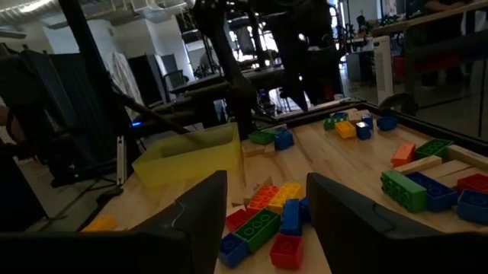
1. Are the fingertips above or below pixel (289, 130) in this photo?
Below.
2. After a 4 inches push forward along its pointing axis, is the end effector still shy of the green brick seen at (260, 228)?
Yes.
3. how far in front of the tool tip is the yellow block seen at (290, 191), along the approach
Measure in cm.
25.2 centimeters.
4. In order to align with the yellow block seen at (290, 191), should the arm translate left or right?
Right.
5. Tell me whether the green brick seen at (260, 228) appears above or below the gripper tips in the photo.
Below.
